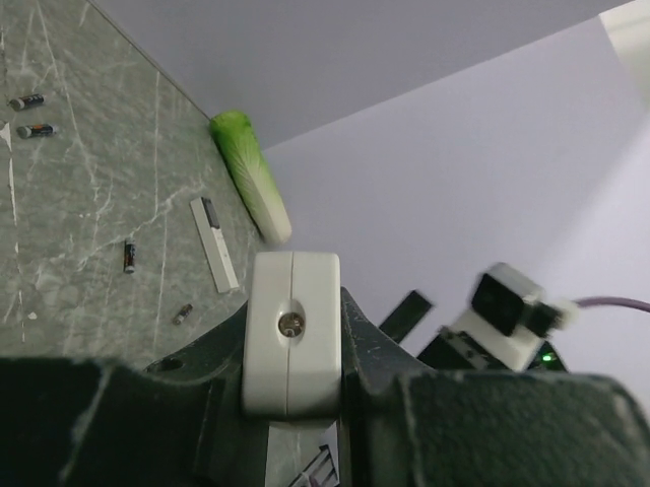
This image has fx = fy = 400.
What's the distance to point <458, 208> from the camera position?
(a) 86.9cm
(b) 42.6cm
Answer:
(a)
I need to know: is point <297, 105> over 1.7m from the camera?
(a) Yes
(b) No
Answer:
(b)
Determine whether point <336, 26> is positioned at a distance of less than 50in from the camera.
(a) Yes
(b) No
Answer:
(a)
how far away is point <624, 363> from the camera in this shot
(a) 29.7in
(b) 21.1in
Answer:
(a)
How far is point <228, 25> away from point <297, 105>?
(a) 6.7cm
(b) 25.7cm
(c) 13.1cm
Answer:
(b)
